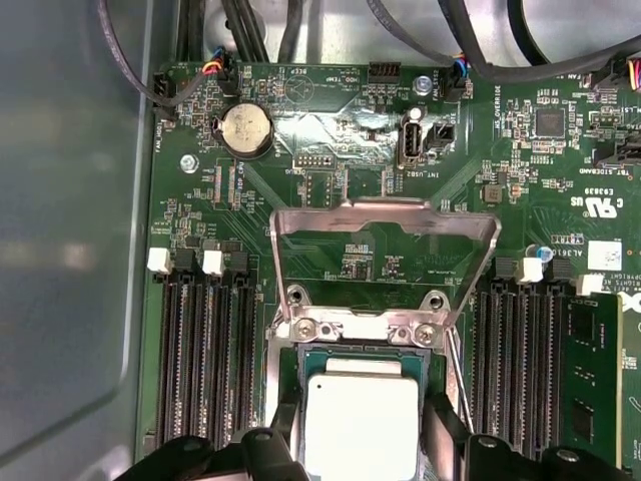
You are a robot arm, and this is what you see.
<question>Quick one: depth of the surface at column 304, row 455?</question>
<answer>15 cm</answer>
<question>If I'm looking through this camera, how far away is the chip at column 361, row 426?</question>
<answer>15 cm</answer>
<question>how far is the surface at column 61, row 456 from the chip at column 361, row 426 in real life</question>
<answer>10 cm</answer>
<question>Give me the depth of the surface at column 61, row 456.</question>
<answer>12 cm</answer>
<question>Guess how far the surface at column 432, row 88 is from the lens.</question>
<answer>16 cm</answer>
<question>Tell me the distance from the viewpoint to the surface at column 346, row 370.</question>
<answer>15 cm</answer>
